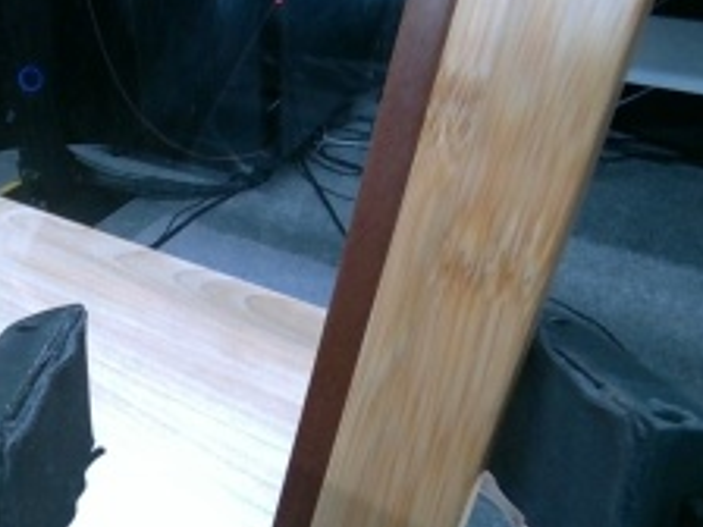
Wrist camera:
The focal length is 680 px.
Operator: How far away does pixel (695, 387) sit from the point where this was shot? [cm]
Robot: About 126.1 cm
Operator: what depth is pixel (425, 265) at
[cm]
Robot: About 8.5 cm
Operator: How far back from the lens is pixel (428, 525)? [cm]
Robot: About 8.9 cm
Operator: If you measured from the camera, how much farther would pixel (688, 211) be than pixel (315, 490)? [cm]
Robot: About 163.0 cm
Operator: Given pixel (453, 196) and pixel (688, 95), return the one closer to the camera.
Robot: Pixel (453, 196)
